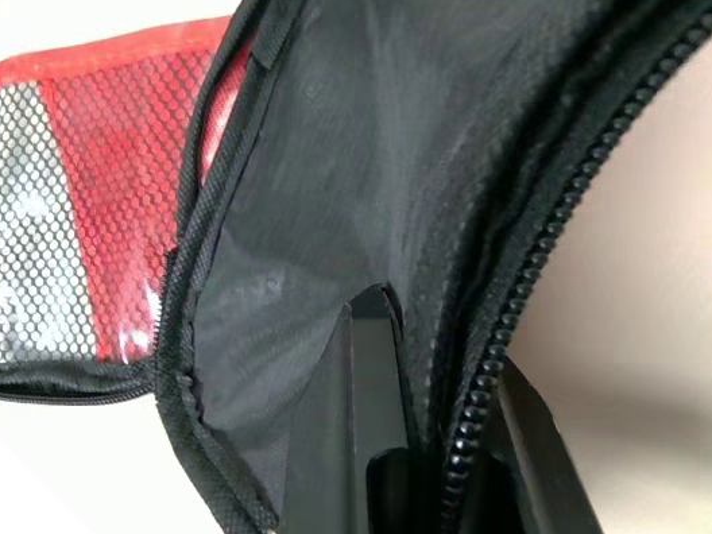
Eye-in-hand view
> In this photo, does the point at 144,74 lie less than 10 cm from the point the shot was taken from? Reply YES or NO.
NO
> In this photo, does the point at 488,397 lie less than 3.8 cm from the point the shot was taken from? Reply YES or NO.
NO
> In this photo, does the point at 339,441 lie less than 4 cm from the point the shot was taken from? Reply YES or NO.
NO
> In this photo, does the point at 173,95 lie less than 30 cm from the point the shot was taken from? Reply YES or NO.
YES
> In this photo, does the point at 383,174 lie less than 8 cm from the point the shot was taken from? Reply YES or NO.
NO
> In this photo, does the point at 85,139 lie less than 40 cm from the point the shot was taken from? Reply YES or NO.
YES
